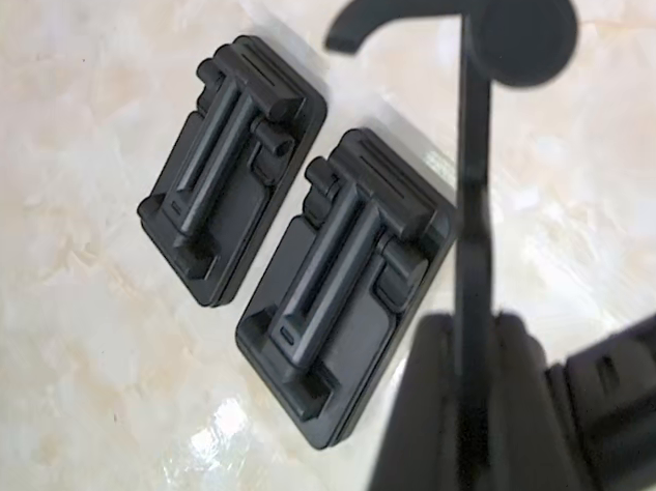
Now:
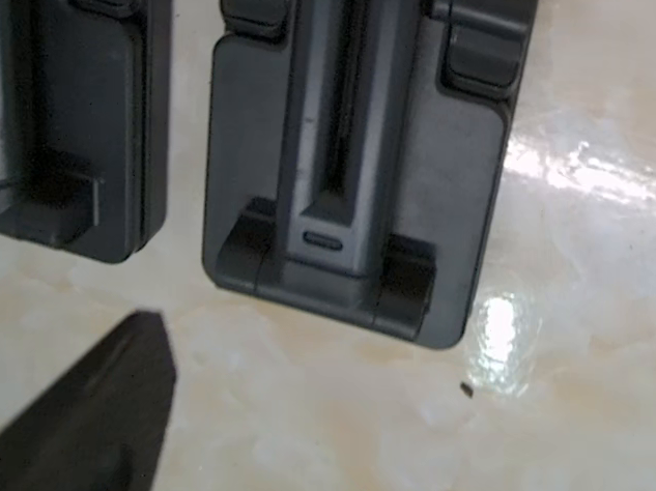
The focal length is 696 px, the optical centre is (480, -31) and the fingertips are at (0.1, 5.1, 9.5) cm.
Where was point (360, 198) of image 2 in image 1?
[311, 324]
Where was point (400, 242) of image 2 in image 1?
[321, 366]
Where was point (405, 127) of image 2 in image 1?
[348, 303]
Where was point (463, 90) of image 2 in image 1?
[379, 298]
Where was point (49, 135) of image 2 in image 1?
[211, 222]
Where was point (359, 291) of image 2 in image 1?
[290, 374]
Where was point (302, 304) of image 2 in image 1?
[264, 368]
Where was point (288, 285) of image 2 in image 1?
[263, 352]
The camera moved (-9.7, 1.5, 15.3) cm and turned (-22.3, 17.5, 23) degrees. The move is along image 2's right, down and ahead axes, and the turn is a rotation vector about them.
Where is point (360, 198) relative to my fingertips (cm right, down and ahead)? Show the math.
Same point in image 1: (311, 324)
Lens distortion: small, but non-square pixels can throw off triangulation
Depth by eye ~ 14.7 cm
Right of the camera ~ -2.5 cm
Down from the camera ~ 4.5 cm
Offset = (right, down, depth) - fingertips = (-2.5, 4.5, 14.7) - (0.1, 5.1, 9.5) = (-2.6, -0.6, 5.2) cm
Between the fingers? no
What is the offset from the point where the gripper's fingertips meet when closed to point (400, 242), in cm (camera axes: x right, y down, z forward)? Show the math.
Same point in image 1: (321, 366)
Lens distortion: small, but non-square pixels can throw off triangulation
Depth by eye ~ 16.2 cm
Right of the camera ~ -1.9 cm
Down from the camera ~ 6.0 cm
Offset = (right, down, depth) - fingertips = (-1.9, 6.0, 16.2) - (0.1, 5.1, 9.5) = (-2.0, 0.9, 6.7) cm
Between the fingers? no
